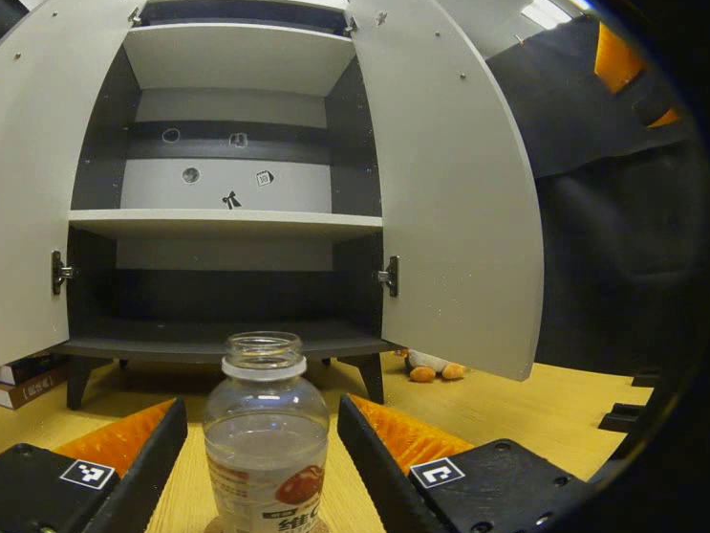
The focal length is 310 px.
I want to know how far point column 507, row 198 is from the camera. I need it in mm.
Somewhere near 252 millimetres.
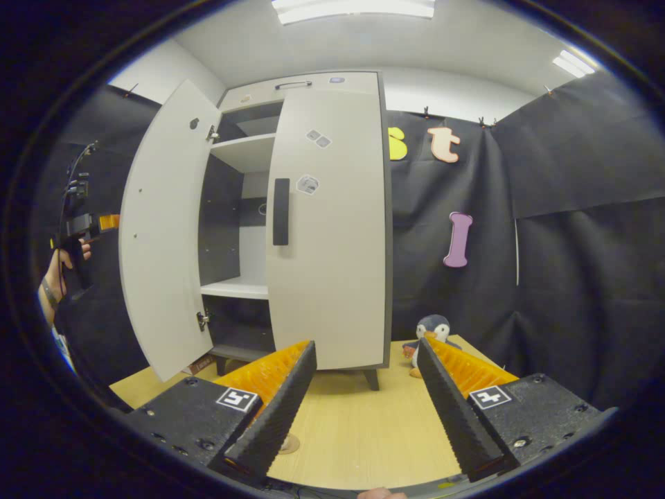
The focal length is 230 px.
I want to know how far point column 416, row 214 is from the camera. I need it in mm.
Somewhere near 984 millimetres.
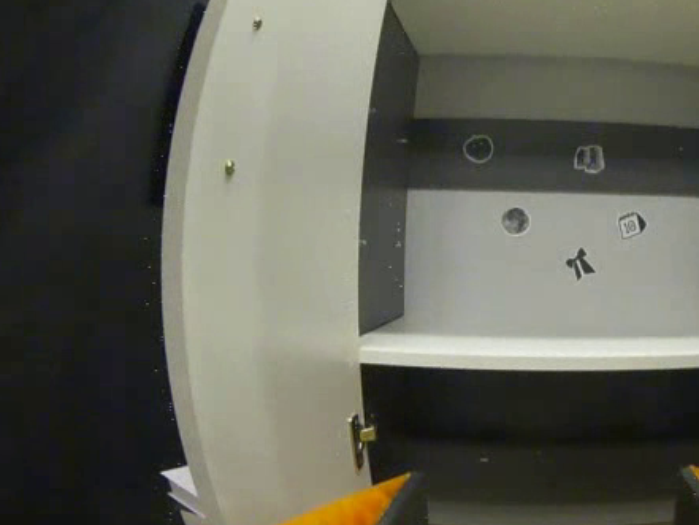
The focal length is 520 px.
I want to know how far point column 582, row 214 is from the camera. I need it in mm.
Somewhere near 630 millimetres.
